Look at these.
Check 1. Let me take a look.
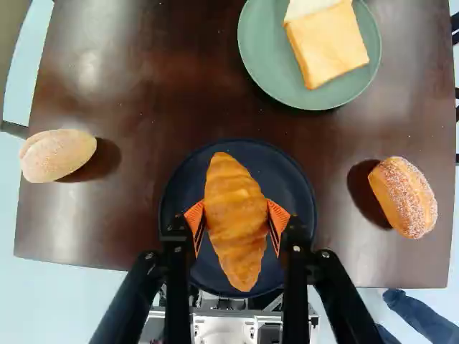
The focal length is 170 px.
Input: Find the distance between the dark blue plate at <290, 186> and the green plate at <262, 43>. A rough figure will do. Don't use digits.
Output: Twenty-six centimetres.
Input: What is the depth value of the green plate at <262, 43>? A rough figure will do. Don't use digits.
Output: Thirty centimetres.
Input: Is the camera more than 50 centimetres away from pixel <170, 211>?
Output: No.
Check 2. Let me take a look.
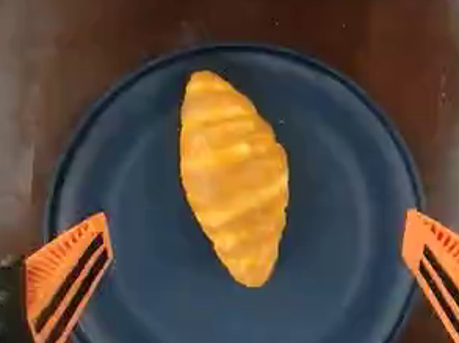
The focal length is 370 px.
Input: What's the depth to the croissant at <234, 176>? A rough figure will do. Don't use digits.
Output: Twenty-three centimetres.
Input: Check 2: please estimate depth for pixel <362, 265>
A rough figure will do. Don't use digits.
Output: Twenty-seven centimetres.
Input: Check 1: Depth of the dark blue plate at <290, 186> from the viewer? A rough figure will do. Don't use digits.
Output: Thirty centimetres.
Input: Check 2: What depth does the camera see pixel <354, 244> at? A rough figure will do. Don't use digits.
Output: Twenty-seven centimetres.
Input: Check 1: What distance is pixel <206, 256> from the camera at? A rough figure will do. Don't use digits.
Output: Twenty-nine centimetres.
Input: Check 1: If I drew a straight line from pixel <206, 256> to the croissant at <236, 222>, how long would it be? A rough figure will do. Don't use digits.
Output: Seventeen centimetres.
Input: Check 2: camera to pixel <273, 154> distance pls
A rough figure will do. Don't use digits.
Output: Twenty-three centimetres.
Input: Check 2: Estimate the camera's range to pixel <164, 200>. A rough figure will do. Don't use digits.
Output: Twenty-seven centimetres.
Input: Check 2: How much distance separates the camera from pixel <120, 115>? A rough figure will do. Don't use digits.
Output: Twenty-seven centimetres.
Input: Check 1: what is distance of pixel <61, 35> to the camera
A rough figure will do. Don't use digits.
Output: Thirty centimetres.
